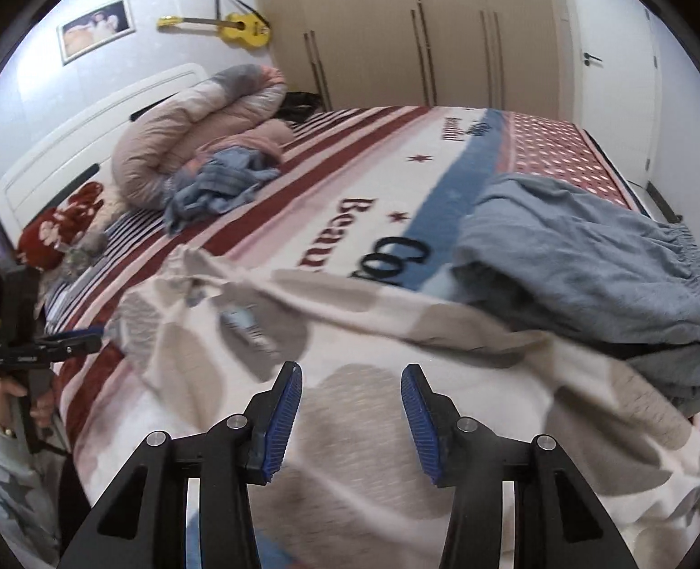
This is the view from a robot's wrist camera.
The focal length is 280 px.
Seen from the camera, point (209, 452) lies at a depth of 5.9 centimetres.
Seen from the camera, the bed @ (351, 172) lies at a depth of 48.8 centimetres.
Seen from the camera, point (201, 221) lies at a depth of 47.7 centimetres.
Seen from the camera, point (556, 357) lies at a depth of 12.8 centimetres.
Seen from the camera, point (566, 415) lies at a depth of 12.3 centimetres.
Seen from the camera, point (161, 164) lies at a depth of 59.6 centimetres.
